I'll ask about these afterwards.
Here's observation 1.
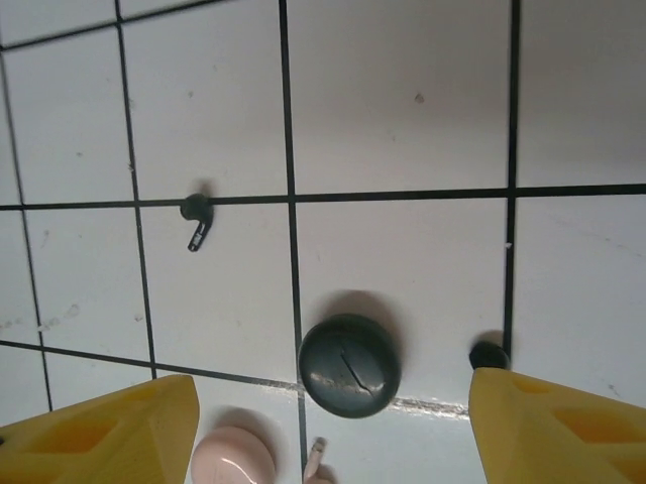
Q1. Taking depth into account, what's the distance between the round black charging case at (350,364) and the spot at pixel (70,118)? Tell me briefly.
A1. About 22.1 cm, straight-line.

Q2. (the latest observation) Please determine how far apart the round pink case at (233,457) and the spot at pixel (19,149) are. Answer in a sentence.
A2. That's roughly 23.8 cm.

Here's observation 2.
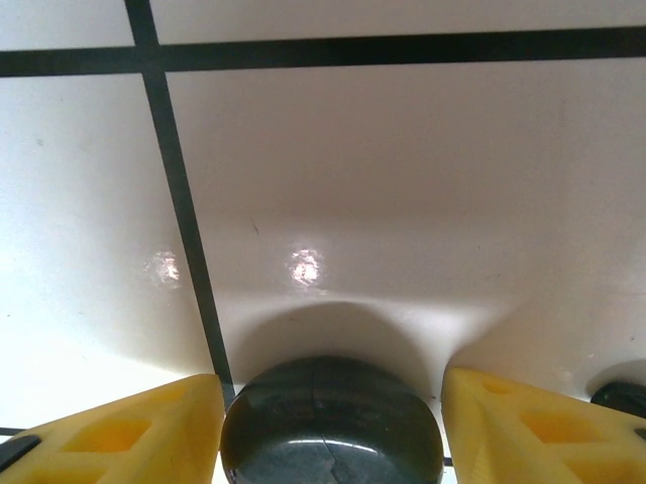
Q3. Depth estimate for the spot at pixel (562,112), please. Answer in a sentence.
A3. The spot at pixel (562,112) sits about 6.1 cm away.

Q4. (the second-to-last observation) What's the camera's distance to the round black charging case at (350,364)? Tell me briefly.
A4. Estimated at 18.1 cm.

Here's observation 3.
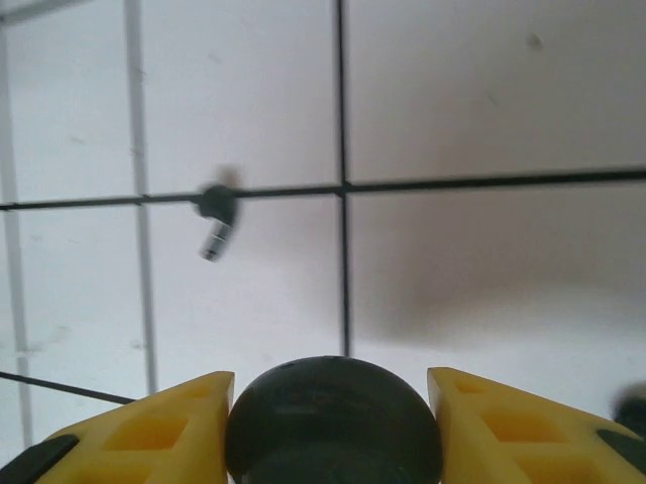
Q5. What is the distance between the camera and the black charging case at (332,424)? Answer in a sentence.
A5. I'd say 7.4 cm.

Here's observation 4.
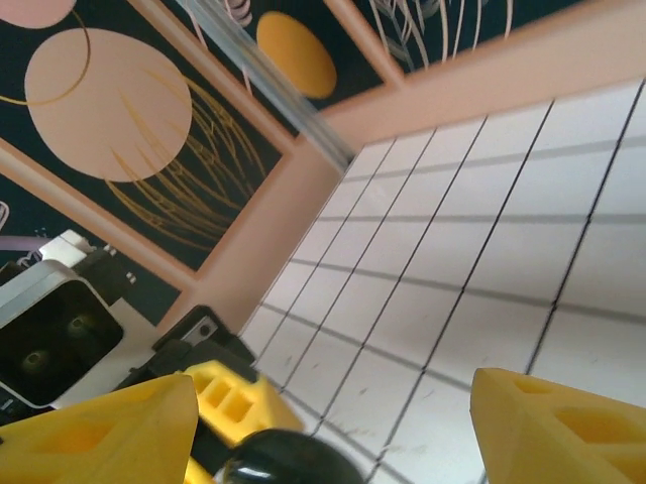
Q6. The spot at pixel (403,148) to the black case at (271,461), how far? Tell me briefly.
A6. Around 68.4 cm, point to point.

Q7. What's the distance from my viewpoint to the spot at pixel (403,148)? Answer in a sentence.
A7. The camera is 73.4 cm from the spot at pixel (403,148).

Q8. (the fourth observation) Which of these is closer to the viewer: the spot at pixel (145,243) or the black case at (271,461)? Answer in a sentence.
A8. I'd say the black case at (271,461).

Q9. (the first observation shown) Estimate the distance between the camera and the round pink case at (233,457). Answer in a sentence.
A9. I'd estimate 21.5 cm.

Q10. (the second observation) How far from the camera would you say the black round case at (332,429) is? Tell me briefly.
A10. About 7.5 cm from the camera.

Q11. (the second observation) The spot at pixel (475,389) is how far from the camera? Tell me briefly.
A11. Maybe 7.7 cm.

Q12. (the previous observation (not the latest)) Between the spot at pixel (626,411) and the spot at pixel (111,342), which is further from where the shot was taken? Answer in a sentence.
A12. It's the spot at pixel (111,342).

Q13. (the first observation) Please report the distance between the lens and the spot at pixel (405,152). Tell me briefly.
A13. 17.7 cm.

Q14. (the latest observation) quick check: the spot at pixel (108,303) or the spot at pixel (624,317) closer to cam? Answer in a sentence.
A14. That would be the spot at pixel (108,303).

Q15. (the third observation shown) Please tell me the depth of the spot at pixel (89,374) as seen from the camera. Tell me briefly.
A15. 20.8 cm.

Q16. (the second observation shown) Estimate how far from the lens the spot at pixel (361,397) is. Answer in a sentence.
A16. I'd say 7.8 cm.

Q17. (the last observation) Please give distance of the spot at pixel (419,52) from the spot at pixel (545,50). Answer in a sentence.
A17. It's about 17.1 cm.

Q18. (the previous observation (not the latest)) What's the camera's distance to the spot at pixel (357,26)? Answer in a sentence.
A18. The camera is 14.0 cm from the spot at pixel (357,26).

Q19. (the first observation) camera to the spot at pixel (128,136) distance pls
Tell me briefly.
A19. Estimated at 22.8 cm.

